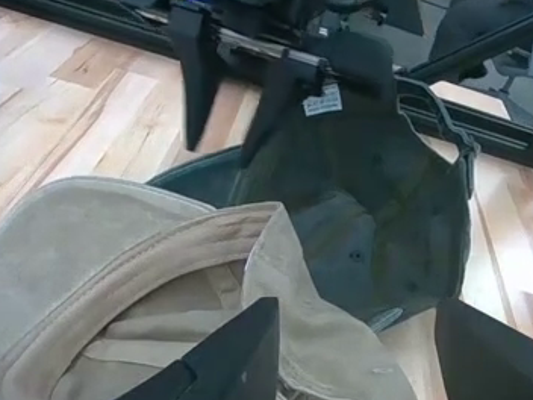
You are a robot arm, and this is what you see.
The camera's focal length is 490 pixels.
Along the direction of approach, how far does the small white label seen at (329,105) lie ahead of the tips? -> 31.3 cm
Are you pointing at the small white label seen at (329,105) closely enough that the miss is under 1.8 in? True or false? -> true
